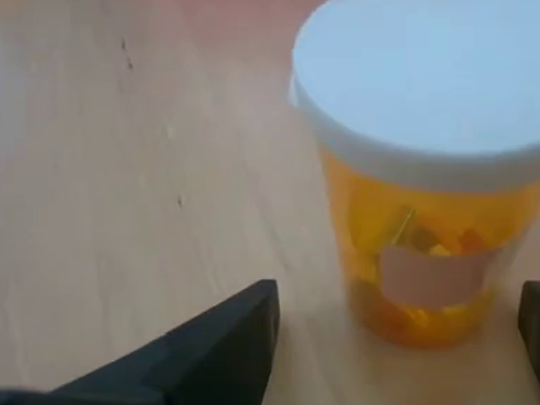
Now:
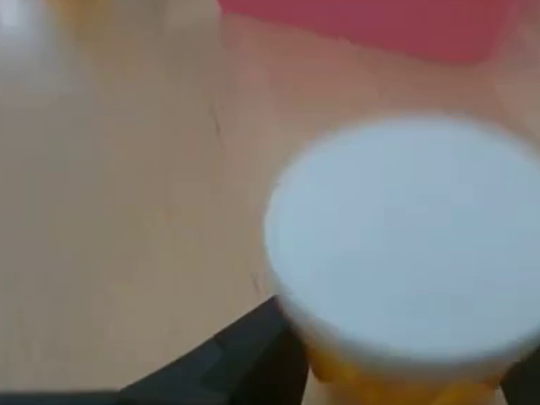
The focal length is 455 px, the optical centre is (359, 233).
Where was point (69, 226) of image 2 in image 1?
out of view
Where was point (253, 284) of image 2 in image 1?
[175, 193]
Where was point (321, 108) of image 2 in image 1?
[236, 22]
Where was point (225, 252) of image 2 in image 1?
[145, 167]
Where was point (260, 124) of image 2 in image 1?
[174, 44]
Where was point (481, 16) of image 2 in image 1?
out of view
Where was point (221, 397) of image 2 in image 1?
on the gripper
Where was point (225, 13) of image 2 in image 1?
out of view
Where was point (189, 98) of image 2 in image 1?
[95, 24]
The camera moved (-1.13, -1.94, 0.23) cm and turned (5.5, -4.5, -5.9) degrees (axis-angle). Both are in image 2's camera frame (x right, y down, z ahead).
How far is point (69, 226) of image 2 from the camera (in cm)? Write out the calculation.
Match in image 1: out of view, so can't triangulate
Depth ≈ 15.6 cm
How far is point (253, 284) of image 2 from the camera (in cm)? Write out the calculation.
Match in image 1: (175, 193)
Lens distortion: small
With the camera's turn undone = (175, 193) rotated by (-5.5, 4.5, 5.9) degrees = (219, 221)
Shift in y = 221 - 284 = -63 px
Pixels from centre = 221 - 233 = -12 px
Depth = (focal length × move down - pixels from centre × move ahead) / shift = (455 × (-1.94) - (-12) × 0.23) / (-63) = (-882.7 - (-2.76)) / (-63) = -879.94 / (-63) = 14.0 cm
